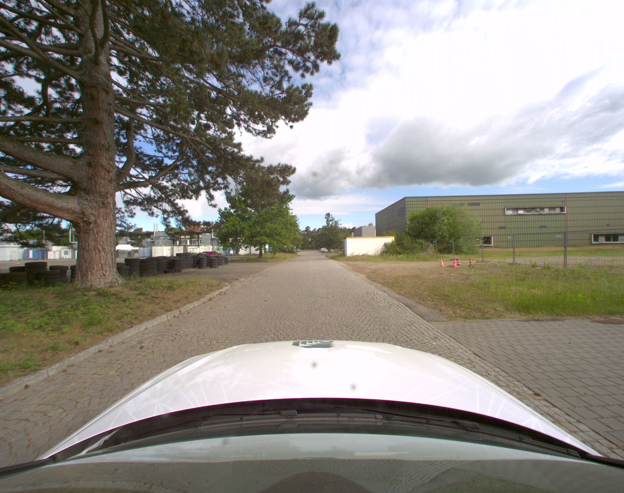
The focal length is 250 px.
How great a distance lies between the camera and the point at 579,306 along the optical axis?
17.6ft

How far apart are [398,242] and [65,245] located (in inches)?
1229

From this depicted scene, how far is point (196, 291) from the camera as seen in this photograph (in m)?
8.34

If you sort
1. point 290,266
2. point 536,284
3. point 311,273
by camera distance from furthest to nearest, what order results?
point 290,266, point 311,273, point 536,284

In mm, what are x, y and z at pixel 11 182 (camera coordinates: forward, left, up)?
(5628, 6828, 1444)

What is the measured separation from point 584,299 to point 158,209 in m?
17.7

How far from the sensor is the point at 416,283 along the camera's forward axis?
10.2 m

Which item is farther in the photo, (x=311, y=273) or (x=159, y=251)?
(x=159, y=251)

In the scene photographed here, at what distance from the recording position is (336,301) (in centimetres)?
726

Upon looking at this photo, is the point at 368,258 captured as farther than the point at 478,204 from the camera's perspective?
No

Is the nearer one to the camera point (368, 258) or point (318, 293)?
point (318, 293)

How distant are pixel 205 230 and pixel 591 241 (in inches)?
2557

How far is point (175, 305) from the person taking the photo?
6.67 meters

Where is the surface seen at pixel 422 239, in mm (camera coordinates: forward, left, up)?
(29841, -13056, 788)

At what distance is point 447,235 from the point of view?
30.0 metres

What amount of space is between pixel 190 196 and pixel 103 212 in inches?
367

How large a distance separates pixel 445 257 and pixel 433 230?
19.7 ft

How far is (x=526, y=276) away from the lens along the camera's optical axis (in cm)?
1043

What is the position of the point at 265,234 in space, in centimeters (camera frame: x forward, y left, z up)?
(3046, 568, 148)

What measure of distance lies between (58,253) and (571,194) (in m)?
120

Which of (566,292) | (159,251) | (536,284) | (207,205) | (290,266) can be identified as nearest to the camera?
(566,292)

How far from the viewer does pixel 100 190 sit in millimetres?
7337

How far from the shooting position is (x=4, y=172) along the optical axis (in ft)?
18.5
